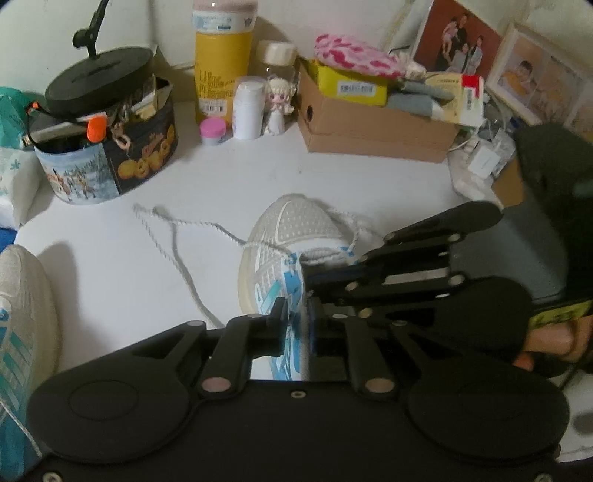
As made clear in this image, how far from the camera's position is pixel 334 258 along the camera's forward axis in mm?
227

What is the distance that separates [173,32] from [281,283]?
1.501 ft

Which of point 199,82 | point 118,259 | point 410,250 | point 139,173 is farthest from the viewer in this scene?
point 199,82

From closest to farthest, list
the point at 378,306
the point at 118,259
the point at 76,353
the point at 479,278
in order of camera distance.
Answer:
the point at 479,278
the point at 378,306
the point at 76,353
the point at 118,259

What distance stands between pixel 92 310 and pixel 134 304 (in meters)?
0.051

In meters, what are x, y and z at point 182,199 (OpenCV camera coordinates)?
(-0.144, -0.050, 0.319)

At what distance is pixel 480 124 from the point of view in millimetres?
351

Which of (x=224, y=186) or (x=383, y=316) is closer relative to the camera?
(x=383, y=316)

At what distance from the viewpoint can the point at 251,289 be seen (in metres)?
0.232

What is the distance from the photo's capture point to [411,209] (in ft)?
1.271

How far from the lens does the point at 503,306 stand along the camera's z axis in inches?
3.70

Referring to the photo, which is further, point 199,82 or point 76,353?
point 199,82

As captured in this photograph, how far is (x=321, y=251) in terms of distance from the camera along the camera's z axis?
0.231 meters

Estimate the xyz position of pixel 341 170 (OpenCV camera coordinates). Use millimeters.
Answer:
(65, -105, 406)

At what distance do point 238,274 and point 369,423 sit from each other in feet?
0.787

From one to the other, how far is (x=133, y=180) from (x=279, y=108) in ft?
0.804

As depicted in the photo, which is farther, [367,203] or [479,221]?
[367,203]

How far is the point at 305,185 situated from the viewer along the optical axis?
37.1 cm

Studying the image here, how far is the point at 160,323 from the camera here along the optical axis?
229 millimetres

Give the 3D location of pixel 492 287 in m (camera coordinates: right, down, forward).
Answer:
(0.091, 0.022, 0.105)

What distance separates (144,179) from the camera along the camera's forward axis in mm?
320

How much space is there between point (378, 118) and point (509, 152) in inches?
13.79

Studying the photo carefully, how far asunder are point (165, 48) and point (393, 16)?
0.405 metres
